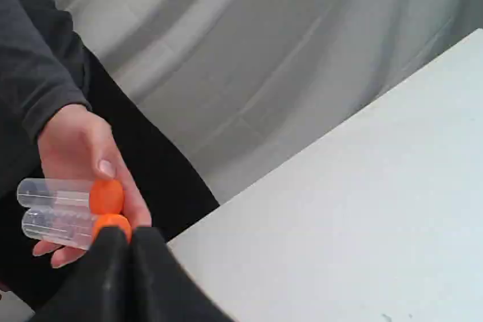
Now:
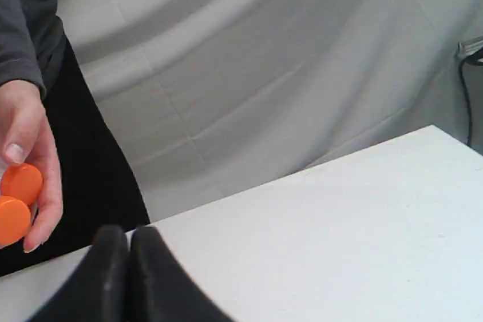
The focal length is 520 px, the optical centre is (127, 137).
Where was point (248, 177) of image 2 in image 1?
[307, 135]
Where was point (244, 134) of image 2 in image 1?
[291, 94]
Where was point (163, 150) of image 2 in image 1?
[213, 133]
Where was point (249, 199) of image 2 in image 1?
[308, 158]
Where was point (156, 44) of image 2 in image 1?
[176, 31]
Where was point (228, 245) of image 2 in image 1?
[298, 210]
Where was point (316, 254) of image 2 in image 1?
[390, 195]
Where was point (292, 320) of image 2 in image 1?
[381, 269]
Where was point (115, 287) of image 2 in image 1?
on the gripper
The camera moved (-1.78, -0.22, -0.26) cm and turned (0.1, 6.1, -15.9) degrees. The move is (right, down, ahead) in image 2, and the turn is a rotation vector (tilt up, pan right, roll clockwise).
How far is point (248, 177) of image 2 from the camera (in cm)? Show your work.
Match in image 1: (307, 135)
Lens distortion: small
With the camera's turn undone = (307, 135) rotated by (-0.1, -6.1, 15.9) degrees = (241, 176)
Disparity in x = 241 - 248 = -7 px, too small to triangulate
Estimated depth ≈ 131.6 cm
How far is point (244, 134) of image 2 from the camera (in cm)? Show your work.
Match in image 1: (291, 94)
Lens distortion: small
With the camera's turn undone = (291, 94) rotated by (-0.1, -6.1, 15.9) degrees = (238, 134)
Disparity in x = 238 - 244 = -6 px, too small to triangulate
Estimated depth ≈ 126.9 cm
